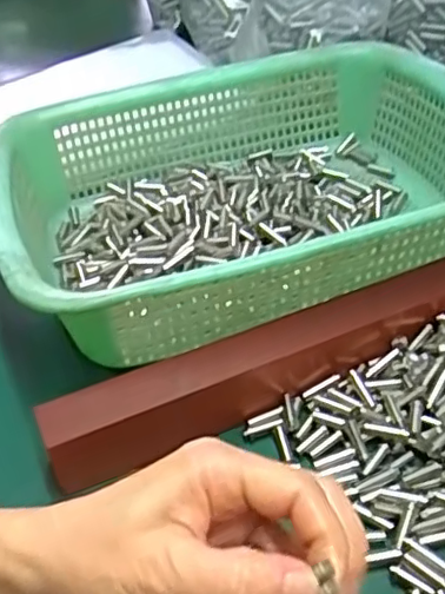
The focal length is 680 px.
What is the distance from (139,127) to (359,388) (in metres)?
0.26

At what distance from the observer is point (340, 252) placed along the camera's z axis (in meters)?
0.35

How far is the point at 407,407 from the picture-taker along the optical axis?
336mm

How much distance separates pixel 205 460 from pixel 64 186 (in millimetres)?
293

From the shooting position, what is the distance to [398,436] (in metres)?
0.32

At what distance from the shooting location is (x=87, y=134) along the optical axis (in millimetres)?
478

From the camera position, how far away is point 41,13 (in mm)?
1028

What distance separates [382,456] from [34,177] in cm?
28.1

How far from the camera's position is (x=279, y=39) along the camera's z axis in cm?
55.9

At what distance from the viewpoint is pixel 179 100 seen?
0.49 metres

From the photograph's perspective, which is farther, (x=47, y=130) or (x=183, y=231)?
(x=47, y=130)

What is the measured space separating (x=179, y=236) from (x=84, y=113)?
0.13 metres

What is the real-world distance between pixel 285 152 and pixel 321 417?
0.25m

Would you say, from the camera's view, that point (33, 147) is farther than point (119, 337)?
Yes

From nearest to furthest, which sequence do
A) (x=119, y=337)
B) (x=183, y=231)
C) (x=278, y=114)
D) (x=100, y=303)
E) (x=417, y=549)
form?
1. (x=417, y=549)
2. (x=100, y=303)
3. (x=119, y=337)
4. (x=183, y=231)
5. (x=278, y=114)

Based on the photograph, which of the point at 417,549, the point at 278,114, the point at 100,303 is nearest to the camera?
the point at 417,549

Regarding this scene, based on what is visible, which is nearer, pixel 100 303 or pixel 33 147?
pixel 100 303

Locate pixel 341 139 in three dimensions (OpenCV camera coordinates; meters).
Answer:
(0.092, -0.121, 0.530)

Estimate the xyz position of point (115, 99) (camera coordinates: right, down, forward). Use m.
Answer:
(-0.073, -0.135, 0.476)

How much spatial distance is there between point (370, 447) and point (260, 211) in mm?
168

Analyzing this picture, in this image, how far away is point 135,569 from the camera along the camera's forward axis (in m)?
0.21

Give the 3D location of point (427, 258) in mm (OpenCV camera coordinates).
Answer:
(112, -21, 373)

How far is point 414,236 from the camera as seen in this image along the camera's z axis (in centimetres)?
35.7
